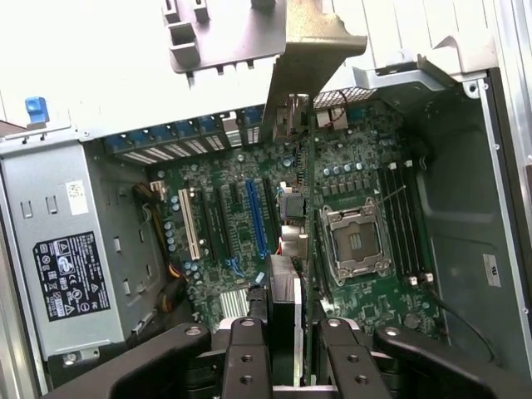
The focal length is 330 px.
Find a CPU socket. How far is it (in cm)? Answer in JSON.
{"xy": [353, 230], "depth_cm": 40.8}
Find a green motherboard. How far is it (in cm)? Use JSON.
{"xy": [226, 190], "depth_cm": 40.6}
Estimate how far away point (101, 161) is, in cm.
28.5
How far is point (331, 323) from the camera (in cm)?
11.1
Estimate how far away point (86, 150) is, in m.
0.262
